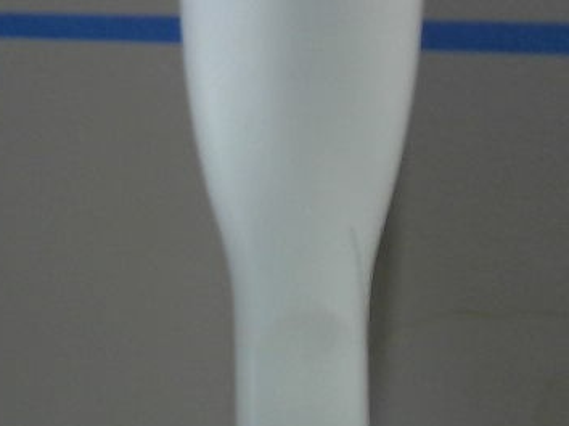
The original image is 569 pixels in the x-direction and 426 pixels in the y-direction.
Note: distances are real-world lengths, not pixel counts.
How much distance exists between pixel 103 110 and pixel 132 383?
0.111 meters

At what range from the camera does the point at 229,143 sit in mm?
159

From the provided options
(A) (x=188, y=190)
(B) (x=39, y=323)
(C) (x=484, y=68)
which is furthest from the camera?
(B) (x=39, y=323)

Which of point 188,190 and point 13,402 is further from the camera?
point 13,402

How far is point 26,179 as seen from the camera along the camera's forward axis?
0.301 meters

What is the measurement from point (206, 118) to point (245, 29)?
0.021 meters

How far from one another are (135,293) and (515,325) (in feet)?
0.467

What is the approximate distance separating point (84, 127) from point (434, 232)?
14.1 cm

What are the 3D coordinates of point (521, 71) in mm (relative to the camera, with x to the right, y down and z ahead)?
(78, -47, 251)

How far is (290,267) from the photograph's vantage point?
0.156 m

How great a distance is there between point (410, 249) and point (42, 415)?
0.170 metres

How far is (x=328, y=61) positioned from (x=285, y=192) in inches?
1.12

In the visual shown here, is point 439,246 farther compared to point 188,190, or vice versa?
point 188,190

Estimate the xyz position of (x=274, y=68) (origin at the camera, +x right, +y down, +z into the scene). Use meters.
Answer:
(-0.002, -0.030, 0.155)

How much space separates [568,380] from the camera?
25.8 centimetres

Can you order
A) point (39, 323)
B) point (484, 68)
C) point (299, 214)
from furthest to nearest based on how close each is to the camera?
point (39, 323) > point (484, 68) > point (299, 214)

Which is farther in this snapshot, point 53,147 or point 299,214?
point 53,147

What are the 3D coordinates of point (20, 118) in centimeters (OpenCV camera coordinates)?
(-10.8, -3.9, 29.9)

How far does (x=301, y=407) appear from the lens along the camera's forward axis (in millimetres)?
155

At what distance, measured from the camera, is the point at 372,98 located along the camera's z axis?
16.0 centimetres

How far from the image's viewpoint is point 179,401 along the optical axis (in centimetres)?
29.4

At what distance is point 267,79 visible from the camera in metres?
0.155

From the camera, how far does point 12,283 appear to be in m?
0.307
